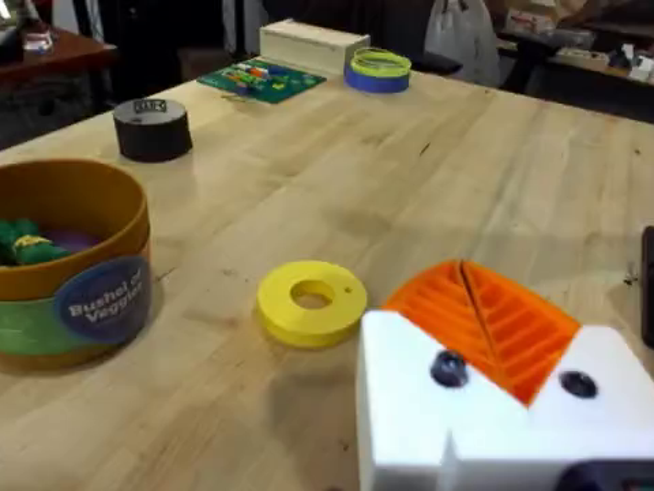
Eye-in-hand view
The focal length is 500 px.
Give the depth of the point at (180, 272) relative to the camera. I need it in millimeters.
roughly 436 millimeters

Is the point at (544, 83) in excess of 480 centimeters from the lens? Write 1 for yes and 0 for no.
0

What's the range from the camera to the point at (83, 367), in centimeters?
roughly 34.6 centimeters

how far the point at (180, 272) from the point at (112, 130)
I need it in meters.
roughly 0.319 meters

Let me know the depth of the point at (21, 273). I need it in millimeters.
roughly 277 millimeters

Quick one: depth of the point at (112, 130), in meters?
roughly 0.657 meters

